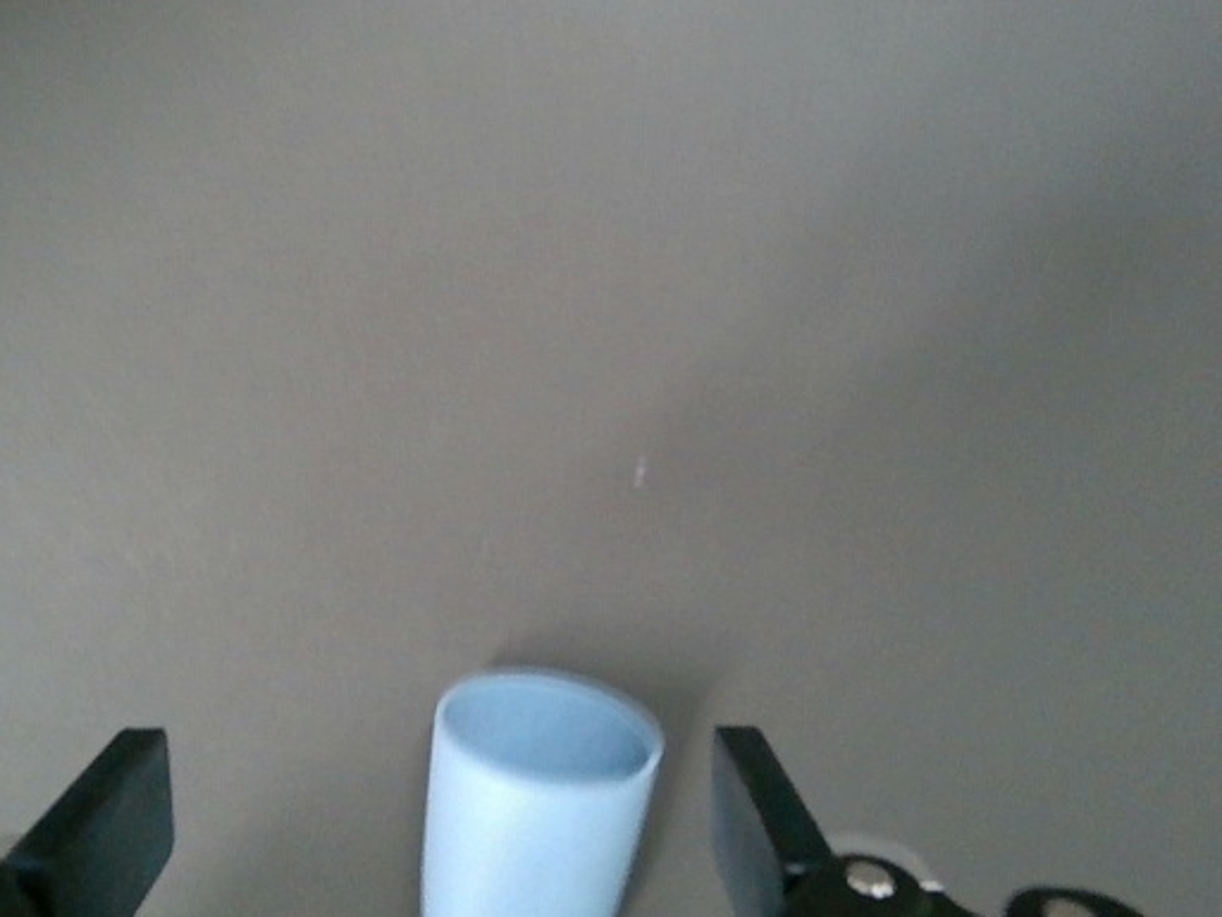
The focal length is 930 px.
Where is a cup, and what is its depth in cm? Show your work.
Position in the image: (538, 851)
Edge pixels: (423, 830), (634, 849)
Size in the image = √((634 − 423)² + (849 − 830)²) = 212 px
Physical size ≈ 6.9 cm
Distance = focal length × physical size ÷ size in the image = 930 × 6.9 ÷ 212 = 30.3 cm
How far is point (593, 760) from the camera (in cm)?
33.6
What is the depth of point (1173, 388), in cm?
34.7
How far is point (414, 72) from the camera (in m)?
0.33
